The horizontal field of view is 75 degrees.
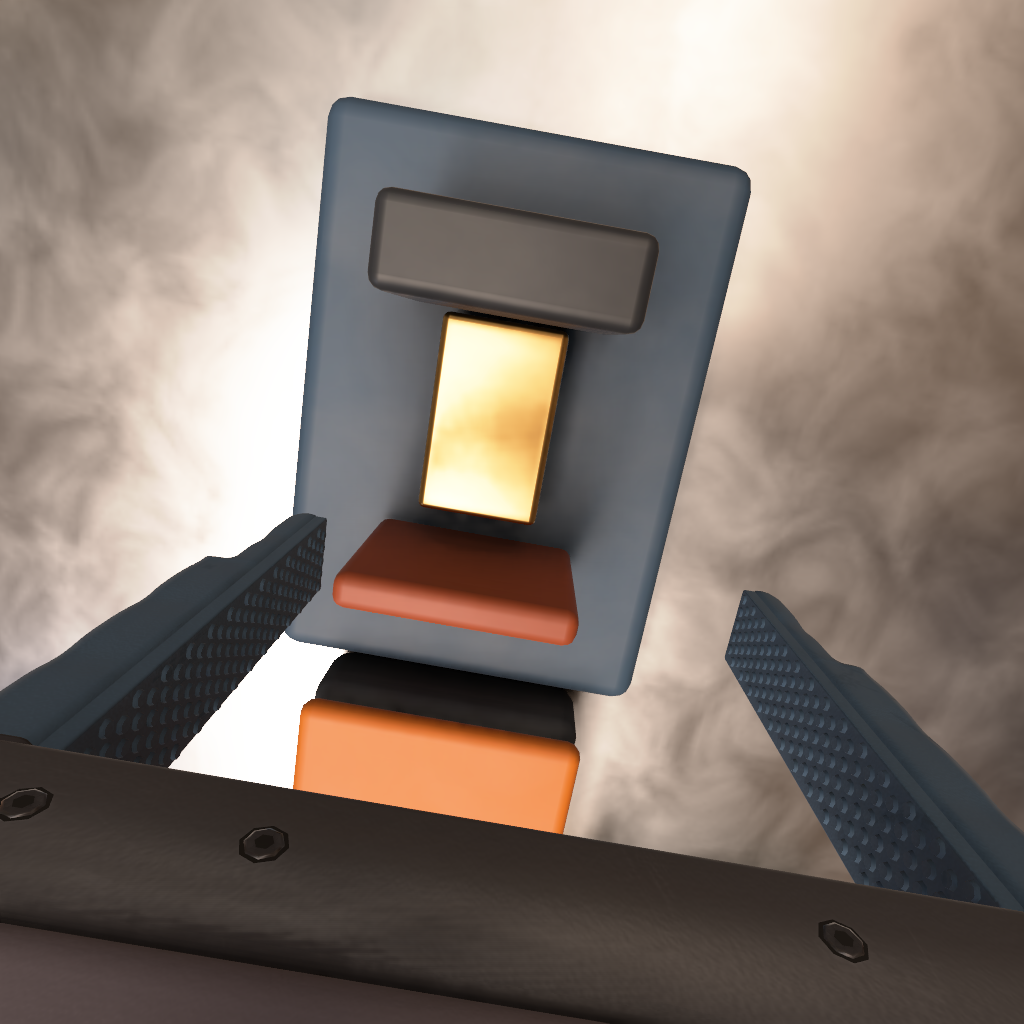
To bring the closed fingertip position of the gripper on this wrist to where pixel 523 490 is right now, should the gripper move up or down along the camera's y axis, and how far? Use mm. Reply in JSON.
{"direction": "up", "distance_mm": 33}

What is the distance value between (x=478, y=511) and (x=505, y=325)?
75 mm

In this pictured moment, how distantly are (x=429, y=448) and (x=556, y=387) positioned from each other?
5.7 cm

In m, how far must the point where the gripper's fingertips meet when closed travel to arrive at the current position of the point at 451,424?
0.089

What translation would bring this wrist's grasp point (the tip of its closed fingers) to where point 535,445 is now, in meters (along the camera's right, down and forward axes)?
(0.004, -0.051, 0.061)

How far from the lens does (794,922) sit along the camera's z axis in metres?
0.068

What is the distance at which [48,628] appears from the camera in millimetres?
367

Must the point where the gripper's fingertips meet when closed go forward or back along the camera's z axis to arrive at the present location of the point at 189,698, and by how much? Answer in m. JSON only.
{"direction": "back", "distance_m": 0.080}

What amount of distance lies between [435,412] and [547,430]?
0.045 m

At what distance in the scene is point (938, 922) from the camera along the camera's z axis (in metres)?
0.071

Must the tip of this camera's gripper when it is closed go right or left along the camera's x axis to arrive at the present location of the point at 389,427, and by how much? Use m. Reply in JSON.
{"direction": "left", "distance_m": 0.061}

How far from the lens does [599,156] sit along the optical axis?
0.269 m

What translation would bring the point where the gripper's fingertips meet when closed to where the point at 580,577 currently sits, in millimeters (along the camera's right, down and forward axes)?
(27, 7, 109)

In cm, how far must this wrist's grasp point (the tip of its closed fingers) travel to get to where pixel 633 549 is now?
11.6

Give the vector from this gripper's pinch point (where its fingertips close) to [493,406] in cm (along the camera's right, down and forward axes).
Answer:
(-1.3, -6.6, 5.8)

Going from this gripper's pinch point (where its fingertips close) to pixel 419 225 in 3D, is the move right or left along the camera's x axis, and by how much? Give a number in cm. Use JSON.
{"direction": "left", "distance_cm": 3.4}

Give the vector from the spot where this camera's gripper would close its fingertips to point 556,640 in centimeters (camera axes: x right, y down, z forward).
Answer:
(1.1, 2.2, 3.1)

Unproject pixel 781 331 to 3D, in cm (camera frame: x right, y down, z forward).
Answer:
(12.7, -8.5, 31.2)

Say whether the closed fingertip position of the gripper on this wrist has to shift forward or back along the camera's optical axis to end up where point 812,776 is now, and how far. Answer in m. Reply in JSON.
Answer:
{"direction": "back", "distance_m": 0.063}

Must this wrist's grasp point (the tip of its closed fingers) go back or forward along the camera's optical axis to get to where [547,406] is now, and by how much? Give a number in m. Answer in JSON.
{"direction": "forward", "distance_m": 0.057}
